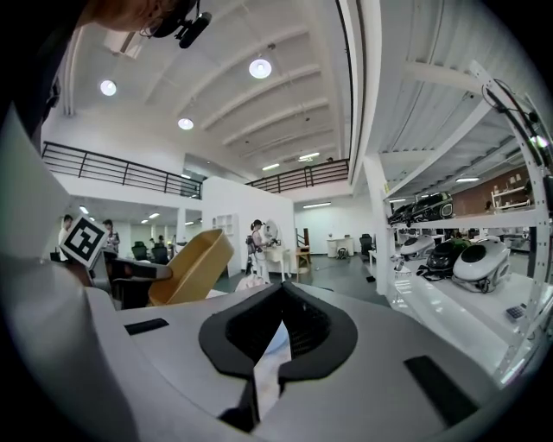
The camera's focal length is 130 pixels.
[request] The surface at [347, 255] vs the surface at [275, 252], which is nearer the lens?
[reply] The surface at [275, 252]
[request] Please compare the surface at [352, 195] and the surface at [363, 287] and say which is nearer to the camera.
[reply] The surface at [363, 287]
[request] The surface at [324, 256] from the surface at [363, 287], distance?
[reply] Approx. 3.08 meters
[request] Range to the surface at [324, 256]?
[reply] Approx. 5.16 meters
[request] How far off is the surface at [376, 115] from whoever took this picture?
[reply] Approx. 1.02 meters
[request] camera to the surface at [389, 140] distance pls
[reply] Approx. 1.73 meters
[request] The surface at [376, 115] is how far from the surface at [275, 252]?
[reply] Approx. 3.12 meters
